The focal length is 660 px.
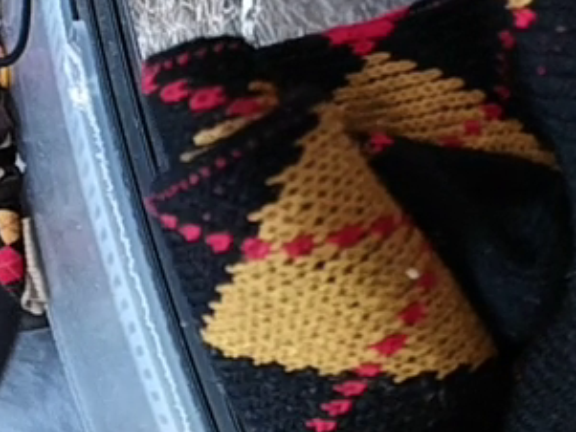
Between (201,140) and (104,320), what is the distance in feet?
1.04

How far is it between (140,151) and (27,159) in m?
0.33

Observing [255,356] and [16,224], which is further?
[16,224]

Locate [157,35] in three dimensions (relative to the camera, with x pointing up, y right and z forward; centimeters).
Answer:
(5.3, -4.0, 19.0)

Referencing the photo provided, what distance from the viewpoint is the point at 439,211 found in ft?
0.21

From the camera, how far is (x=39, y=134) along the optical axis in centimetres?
42.3

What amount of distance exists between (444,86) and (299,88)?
0.01m

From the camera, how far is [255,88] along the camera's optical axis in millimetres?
64

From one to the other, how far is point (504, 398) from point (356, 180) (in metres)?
0.03

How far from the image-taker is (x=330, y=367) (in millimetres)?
65

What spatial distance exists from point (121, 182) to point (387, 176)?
8.34 inches

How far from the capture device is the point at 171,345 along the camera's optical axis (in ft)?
0.81

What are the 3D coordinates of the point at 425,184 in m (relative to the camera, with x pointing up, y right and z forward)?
(0.003, 0.014, 0.064)

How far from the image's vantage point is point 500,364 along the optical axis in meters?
0.07

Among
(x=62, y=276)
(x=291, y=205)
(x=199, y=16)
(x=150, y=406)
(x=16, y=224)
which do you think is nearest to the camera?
(x=291, y=205)

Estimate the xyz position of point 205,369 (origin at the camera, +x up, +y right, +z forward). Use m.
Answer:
(-0.054, -0.029, 0.225)

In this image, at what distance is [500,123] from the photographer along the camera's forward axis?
6.3 centimetres

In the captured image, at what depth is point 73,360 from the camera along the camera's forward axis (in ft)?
1.88

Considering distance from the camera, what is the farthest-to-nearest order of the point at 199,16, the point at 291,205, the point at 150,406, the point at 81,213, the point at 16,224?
1. the point at 16,224
2. the point at 81,213
3. the point at 150,406
4. the point at 199,16
5. the point at 291,205

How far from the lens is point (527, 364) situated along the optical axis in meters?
0.06

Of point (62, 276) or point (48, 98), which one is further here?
point (62, 276)

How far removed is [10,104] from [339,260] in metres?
0.56
